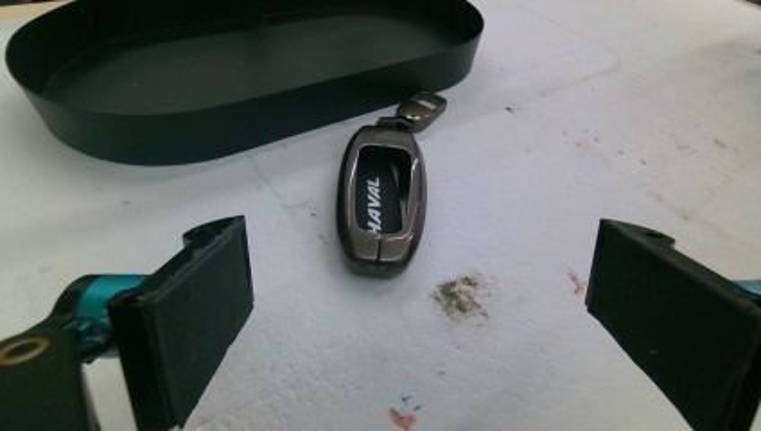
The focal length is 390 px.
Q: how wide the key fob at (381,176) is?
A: Approx. 3.9 centimeters
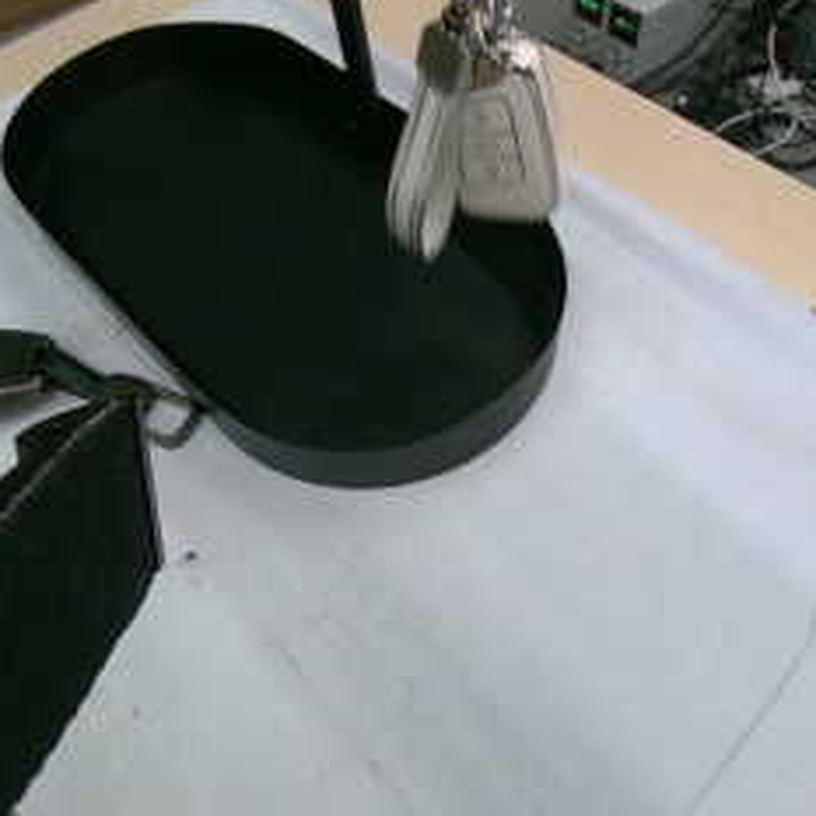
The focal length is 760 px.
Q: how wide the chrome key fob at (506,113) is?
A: Approx. 2.8 centimeters
